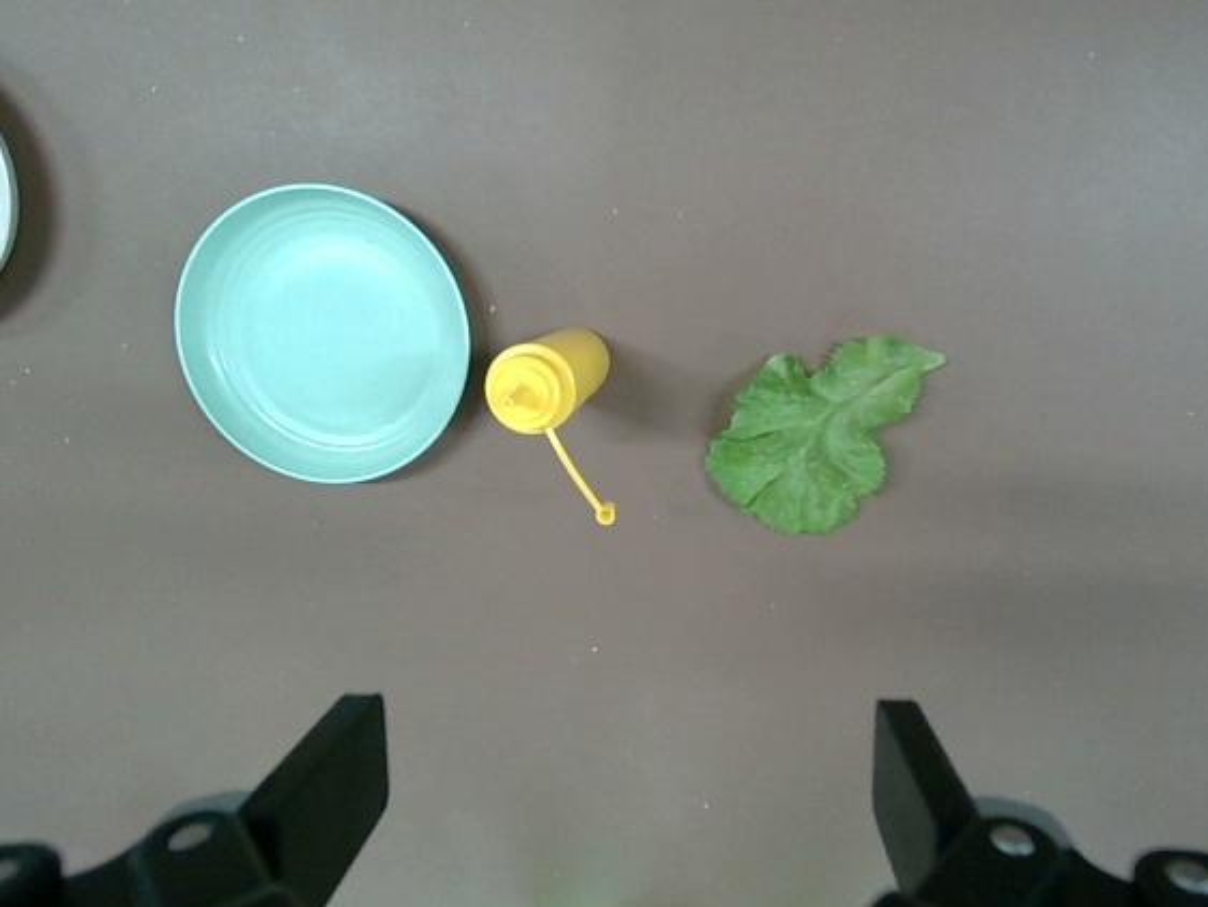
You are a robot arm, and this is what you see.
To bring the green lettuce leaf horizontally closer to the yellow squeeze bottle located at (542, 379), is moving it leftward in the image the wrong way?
no

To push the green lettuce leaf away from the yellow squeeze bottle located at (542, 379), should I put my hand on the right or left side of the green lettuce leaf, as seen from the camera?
left

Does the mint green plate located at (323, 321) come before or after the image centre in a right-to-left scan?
after

